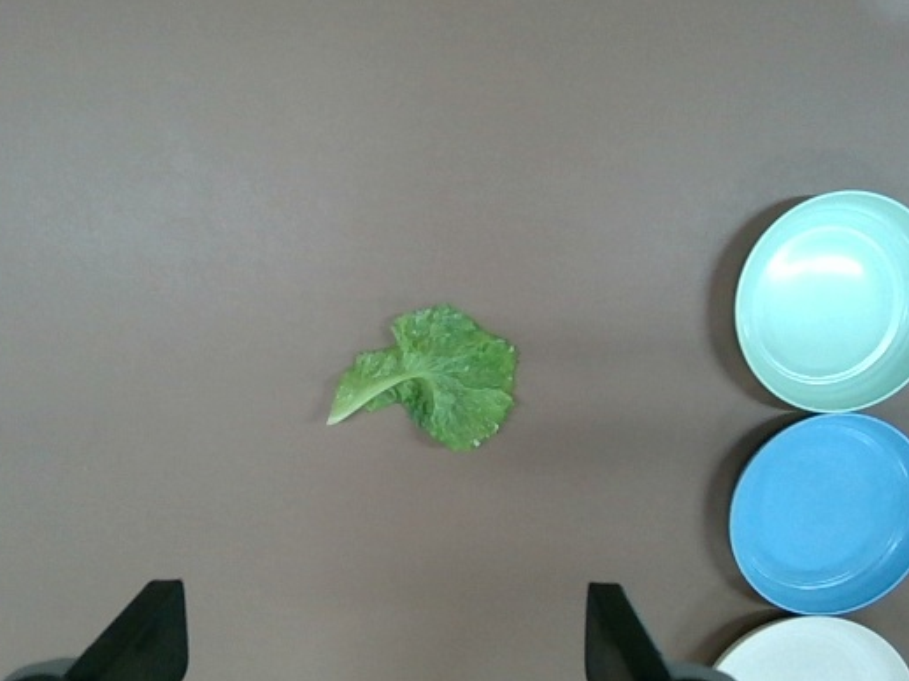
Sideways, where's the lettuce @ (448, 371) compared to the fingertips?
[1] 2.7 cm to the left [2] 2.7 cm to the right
2
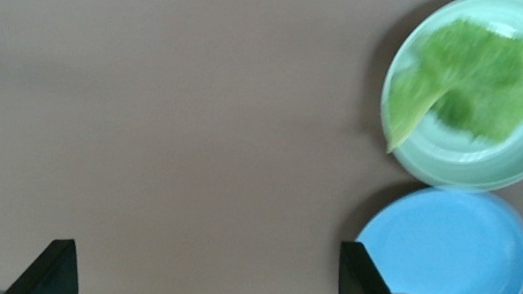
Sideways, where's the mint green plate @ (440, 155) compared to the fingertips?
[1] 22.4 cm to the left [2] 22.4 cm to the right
2
